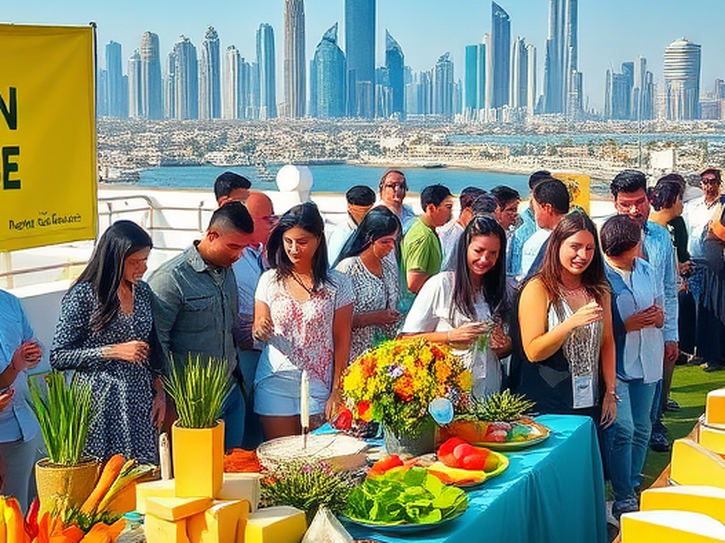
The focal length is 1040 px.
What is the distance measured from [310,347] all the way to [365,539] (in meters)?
1.84

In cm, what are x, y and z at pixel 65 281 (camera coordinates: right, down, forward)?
(-263, 9, 964)

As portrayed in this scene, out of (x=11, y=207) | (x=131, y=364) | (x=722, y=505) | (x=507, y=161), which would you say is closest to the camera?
(x=722, y=505)

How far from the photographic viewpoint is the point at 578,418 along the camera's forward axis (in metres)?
4.30

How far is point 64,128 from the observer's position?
211 inches

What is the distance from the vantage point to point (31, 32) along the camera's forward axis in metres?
5.13

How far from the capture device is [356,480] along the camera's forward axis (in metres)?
3.27

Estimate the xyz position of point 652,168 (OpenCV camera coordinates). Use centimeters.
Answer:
(1264, -448, 4446)

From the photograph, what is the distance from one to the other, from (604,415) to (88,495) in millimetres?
2576

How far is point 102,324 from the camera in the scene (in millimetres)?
3982

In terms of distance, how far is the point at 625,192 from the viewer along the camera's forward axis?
6487 millimetres

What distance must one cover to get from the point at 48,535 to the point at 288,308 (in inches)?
82.8

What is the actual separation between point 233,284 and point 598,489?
1865 mm

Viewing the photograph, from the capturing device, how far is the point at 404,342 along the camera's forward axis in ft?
11.5

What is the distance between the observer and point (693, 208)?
11.7 m

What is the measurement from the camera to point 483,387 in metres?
4.66

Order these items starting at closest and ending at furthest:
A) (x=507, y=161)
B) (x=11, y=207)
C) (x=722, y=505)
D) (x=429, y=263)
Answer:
(x=722, y=505) < (x=11, y=207) < (x=429, y=263) < (x=507, y=161)

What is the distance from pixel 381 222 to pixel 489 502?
2.45 m

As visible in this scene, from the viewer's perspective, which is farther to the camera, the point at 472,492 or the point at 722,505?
the point at 472,492

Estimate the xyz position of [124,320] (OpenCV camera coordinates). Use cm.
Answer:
(-89, 19, 406)

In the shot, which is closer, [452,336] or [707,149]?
[452,336]

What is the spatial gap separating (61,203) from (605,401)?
9.37 ft

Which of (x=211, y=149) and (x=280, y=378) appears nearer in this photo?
(x=280, y=378)
